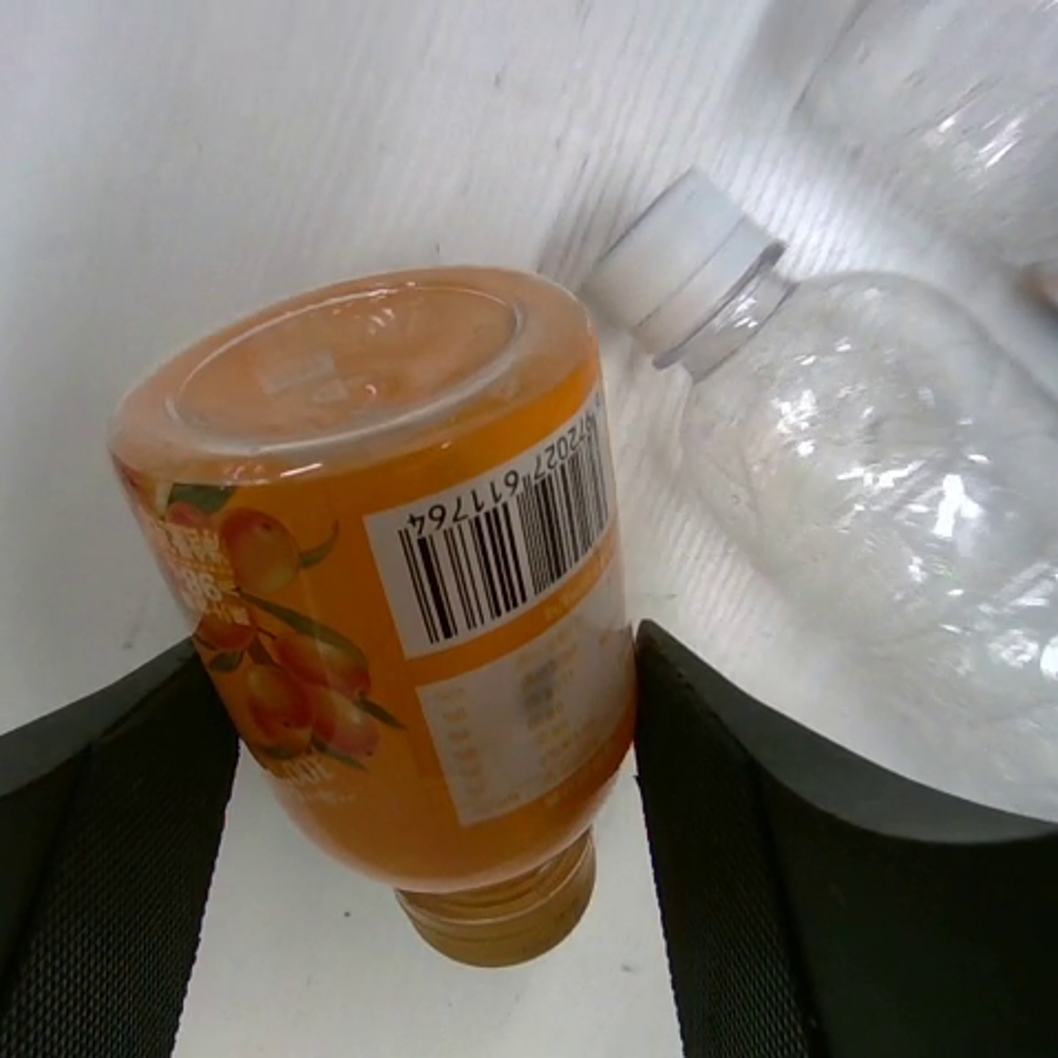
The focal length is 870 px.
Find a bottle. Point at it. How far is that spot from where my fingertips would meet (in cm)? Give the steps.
Where the fingertips would meet: at (438, 639), depth ~ 14.9 cm
Bottle: at (869, 447), depth ~ 20.4 cm
Forward = object depth - fingertip depth = 20.4 - 14.9 = 5.5 cm
Right of the fingertips ~ 10.0 cm
Down from the fingertips ~ -3.9 cm
Distance = sqrt(forward**2 + right**2 + down**2) = sqrt(5.5**2 + 10.0**2 + (-3.9)**2) = 12.1 cm
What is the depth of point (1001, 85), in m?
0.18
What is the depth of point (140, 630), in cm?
22.4
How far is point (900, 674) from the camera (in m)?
0.22
